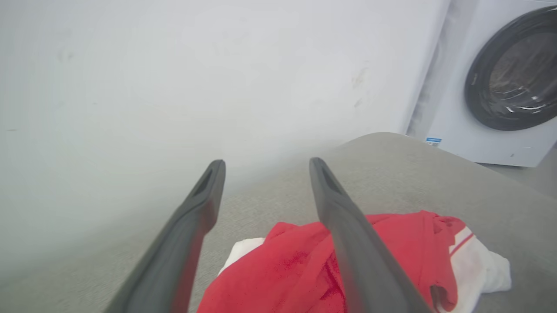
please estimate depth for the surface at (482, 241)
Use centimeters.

approximately 30.2 cm

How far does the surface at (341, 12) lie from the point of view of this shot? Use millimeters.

approximately 511 mm

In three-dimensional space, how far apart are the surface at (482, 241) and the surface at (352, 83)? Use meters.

approximately 0.481 m

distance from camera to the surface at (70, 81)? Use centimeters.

approximately 31.5 cm

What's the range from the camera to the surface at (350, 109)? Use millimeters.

approximately 680 mm

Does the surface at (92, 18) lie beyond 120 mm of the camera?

yes

